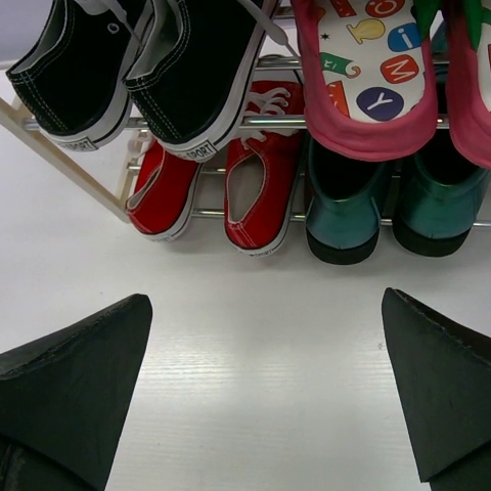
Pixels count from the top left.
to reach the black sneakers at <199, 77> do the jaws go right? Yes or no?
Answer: no
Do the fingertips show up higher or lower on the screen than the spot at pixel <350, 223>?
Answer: The fingertips are lower in the photo.
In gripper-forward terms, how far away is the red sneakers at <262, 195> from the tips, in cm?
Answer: Roughly 20.0 centimeters.
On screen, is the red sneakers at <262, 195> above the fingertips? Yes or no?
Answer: Yes.
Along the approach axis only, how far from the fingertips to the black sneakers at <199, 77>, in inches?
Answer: 6.2 inches more.
